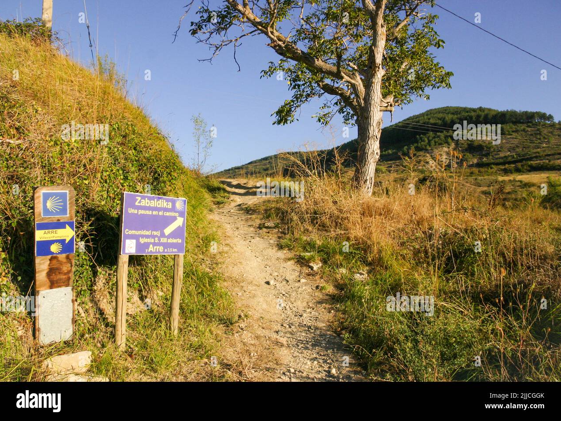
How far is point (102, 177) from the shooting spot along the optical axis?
4.51 metres

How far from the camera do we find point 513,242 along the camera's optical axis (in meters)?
5.63

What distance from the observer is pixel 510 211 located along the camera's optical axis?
290 inches

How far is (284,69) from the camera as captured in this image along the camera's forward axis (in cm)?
1009

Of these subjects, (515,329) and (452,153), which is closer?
(515,329)

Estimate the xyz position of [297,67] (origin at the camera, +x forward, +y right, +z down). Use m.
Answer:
(10.19, 0.51, -4.32)

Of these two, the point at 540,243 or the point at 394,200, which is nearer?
the point at 540,243

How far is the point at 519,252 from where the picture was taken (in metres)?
5.51

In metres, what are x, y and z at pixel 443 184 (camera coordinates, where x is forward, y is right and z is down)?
(7.24, 3.51, -0.56)

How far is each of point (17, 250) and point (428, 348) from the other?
4534 mm

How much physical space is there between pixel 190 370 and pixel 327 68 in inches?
315

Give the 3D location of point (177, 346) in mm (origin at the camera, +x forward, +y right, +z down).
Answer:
(3683, -1131, 1486)

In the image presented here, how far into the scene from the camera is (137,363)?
3.39 m

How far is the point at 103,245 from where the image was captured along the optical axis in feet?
13.8

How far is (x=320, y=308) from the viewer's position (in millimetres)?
5016

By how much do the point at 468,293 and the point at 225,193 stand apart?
25.5ft

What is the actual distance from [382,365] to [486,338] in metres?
1.32

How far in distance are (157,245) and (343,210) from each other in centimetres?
454

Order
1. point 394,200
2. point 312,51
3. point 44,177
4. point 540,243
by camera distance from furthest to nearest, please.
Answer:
1. point 312,51
2. point 394,200
3. point 540,243
4. point 44,177

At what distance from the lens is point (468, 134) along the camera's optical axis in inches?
321

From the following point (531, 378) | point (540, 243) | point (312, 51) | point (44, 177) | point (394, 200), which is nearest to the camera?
point (531, 378)

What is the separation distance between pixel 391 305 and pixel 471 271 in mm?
1758

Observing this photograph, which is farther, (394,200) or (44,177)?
(394,200)
